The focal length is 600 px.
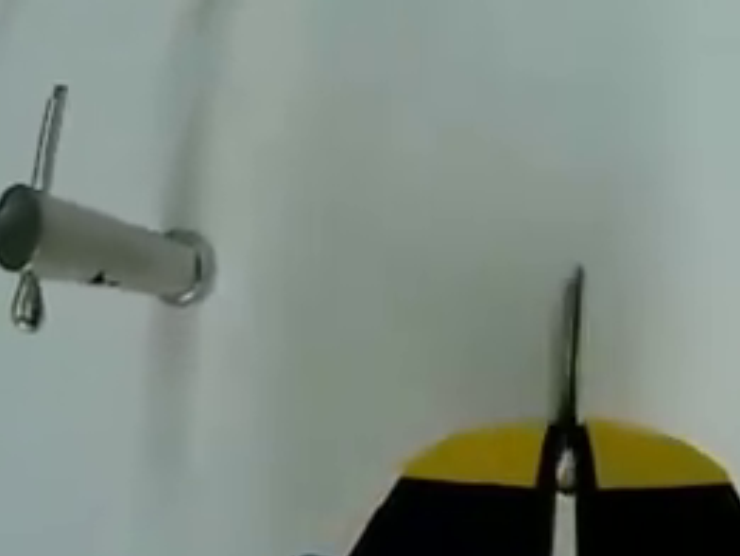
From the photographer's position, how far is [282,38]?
0.145 meters

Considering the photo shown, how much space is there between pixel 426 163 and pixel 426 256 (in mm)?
22

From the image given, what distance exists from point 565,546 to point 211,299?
0.335 feet

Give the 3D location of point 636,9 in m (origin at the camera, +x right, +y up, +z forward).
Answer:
(0.065, 0.067, 0.129)

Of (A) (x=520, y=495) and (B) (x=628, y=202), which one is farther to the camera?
(B) (x=628, y=202)

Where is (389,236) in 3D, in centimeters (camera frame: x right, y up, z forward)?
(0.5, 0.9, 13.7)

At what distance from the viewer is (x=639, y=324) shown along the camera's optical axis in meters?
0.125

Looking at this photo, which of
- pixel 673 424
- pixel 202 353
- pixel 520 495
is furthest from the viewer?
pixel 202 353

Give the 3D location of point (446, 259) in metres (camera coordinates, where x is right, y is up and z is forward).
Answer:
(0.017, 0.004, 0.134)

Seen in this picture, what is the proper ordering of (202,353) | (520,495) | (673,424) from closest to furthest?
(520,495) → (673,424) → (202,353)

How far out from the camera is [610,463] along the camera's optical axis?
9.2 cm

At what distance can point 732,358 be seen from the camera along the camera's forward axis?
121mm

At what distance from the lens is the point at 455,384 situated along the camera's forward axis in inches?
5.21

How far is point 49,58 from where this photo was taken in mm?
160

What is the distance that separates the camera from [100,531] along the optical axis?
0.147 metres

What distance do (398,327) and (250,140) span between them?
5.7cm

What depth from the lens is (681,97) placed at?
12.6 centimetres

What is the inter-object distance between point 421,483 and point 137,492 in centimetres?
9.3

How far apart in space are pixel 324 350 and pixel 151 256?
0.044 meters

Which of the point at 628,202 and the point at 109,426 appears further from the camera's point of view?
the point at 109,426

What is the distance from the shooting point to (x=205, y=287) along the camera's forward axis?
0.144 meters
